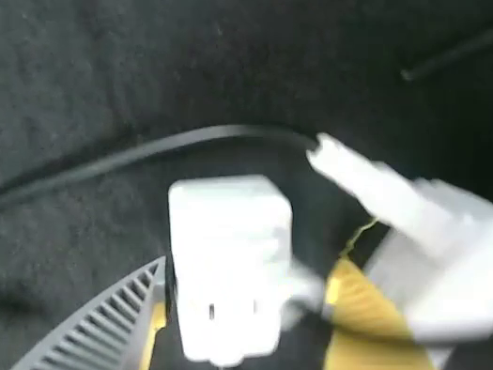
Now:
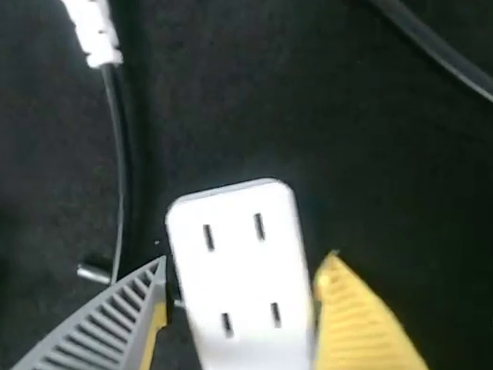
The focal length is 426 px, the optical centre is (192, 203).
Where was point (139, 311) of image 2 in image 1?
on the gripper
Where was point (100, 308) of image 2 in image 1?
on the gripper
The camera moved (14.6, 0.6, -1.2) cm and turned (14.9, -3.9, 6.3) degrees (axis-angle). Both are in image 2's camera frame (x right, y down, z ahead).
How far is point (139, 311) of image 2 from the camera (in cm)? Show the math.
Same point in image 1: it moves with the camera, so can't triangulate
Depth ≈ 10.6 cm
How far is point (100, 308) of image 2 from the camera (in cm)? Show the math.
Same point in image 1: it moves with the camera, so can't triangulate
Depth ≈ 10.3 cm
